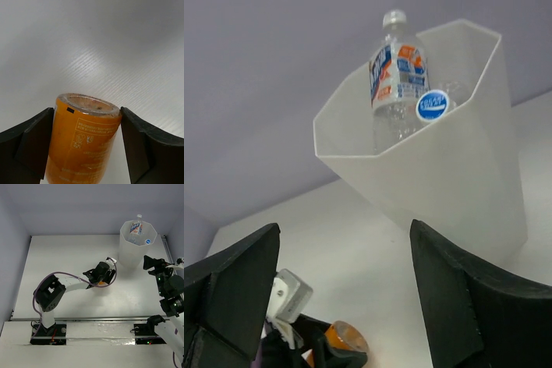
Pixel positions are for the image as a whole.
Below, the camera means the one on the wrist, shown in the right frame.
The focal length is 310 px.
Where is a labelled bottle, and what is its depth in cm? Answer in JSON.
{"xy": [396, 72], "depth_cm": 35.1}
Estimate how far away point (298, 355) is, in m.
0.32
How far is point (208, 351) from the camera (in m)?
0.08
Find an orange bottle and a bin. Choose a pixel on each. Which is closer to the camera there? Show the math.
Orange bottle: pixel (343, 340), depth ≈ 39.7 cm
Bin: pixel (455, 179), depth ≈ 29.3 cm
Comparison: 29.3 < 39.7
Closer: bin
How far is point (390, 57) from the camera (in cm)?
35.6
